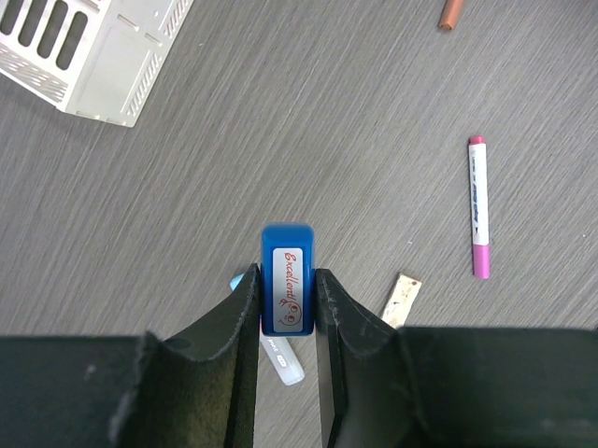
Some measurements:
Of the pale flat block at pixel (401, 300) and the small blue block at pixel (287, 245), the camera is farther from the pale flat block.
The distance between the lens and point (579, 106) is 11.7 inches.
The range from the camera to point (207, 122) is 13.7 inches.
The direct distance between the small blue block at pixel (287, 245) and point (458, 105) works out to 10.1 inches.
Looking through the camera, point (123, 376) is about 1.3 inches away.
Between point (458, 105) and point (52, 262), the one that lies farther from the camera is point (52, 262).
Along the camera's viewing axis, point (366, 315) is 3.7 inches out.
